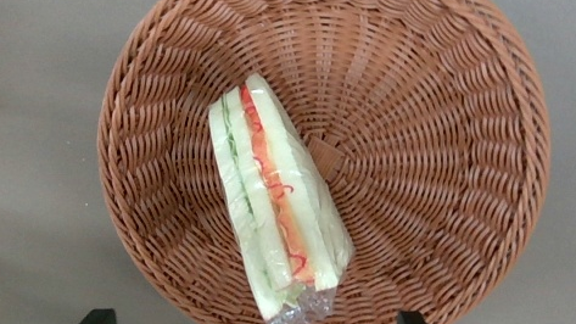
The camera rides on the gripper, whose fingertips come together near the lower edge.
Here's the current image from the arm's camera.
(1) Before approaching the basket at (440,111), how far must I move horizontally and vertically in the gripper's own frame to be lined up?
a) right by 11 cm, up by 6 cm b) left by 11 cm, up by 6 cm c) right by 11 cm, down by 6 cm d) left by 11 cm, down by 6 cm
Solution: a
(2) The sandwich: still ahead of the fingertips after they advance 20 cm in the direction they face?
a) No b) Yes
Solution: a
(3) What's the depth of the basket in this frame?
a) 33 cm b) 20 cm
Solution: a
